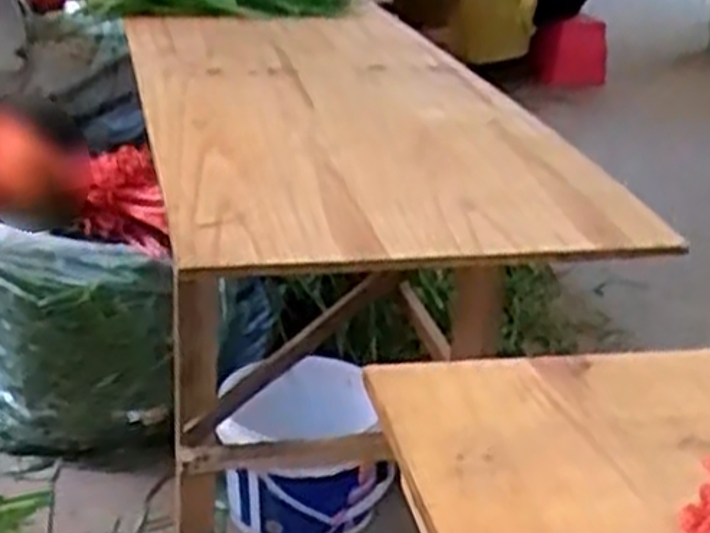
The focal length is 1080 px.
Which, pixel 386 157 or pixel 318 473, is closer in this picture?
pixel 386 157

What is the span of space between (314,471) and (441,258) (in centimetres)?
57.3

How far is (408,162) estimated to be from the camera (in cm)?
116.1

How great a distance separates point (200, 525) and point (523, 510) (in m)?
1.015

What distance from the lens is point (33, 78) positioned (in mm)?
1930

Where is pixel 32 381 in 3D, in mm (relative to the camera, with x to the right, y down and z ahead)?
(-490, 174, 1620)

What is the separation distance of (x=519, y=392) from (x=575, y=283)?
1.664m

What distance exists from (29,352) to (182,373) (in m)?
0.340

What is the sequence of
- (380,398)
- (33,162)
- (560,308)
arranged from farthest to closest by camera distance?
(560,308) → (33,162) → (380,398)

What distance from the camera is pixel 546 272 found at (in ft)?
7.531

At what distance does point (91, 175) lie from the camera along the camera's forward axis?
1.600 meters

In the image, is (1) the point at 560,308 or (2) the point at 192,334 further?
(1) the point at 560,308

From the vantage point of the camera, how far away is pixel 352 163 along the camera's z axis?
1032 millimetres

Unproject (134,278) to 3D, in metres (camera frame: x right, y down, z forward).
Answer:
(-0.317, 0.018, 1.546)

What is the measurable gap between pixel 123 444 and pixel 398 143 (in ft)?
2.402

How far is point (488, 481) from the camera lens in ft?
2.051

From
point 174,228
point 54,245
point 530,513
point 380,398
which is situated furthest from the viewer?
point 54,245

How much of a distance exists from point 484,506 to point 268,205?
1.577ft

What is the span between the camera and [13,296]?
155.9cm

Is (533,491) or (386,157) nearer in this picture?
(533,491)

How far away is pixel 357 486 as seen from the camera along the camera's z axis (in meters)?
1.460

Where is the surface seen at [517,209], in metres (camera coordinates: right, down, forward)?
(0.150, -0.053, 1.014)

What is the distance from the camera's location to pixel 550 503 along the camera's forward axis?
0.597 meters
